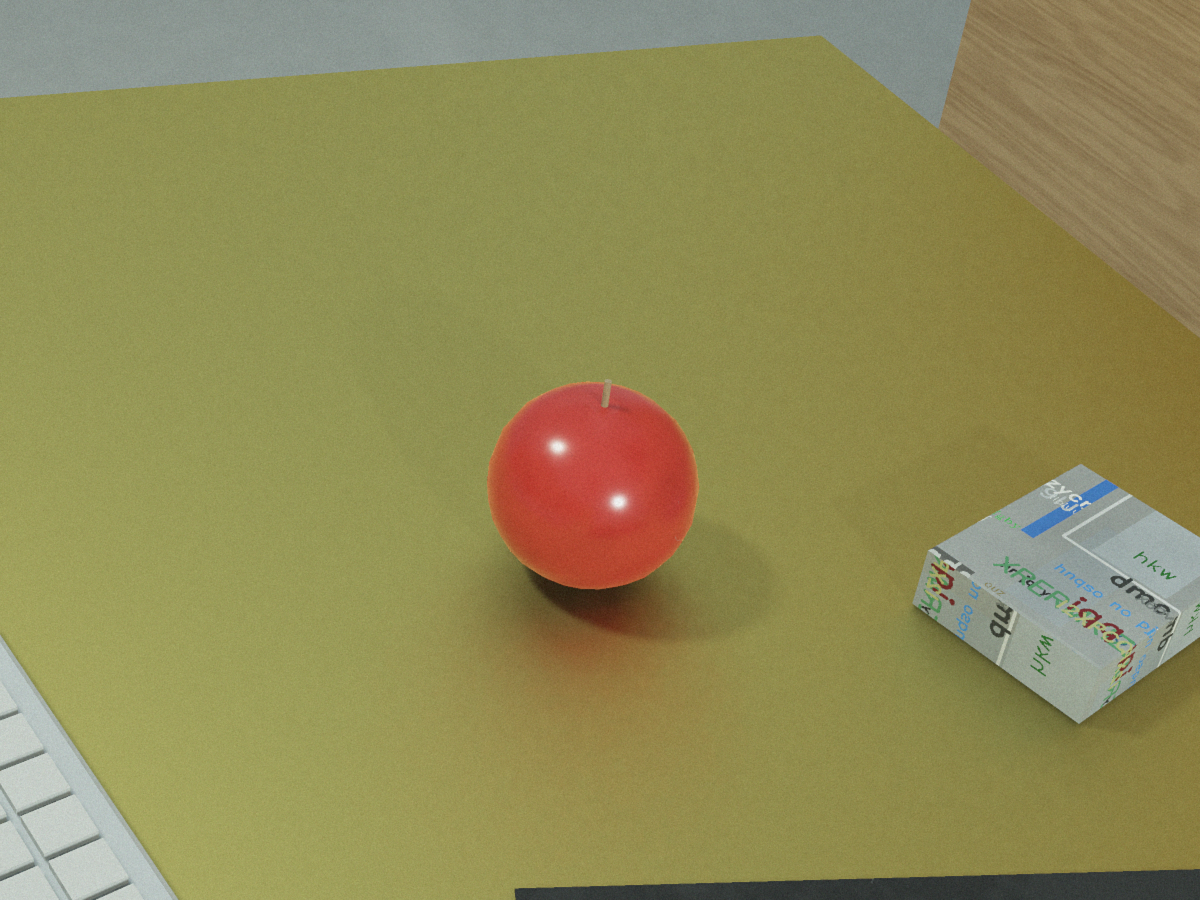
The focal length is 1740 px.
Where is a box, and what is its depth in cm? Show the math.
Pixel: (1069, 590)
Endpoints: (984, 519), (1173, 655)
Apparent size = √((1173 − 984)² + (655 − 519)²) = 233 px
True size ≈ 8.2 cm
Depth = focal length × true size / apparent size = 1740 × 8.2 / 233 = 61.2 cm
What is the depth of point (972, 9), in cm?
112.6
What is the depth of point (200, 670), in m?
0.57
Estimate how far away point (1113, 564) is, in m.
0.63
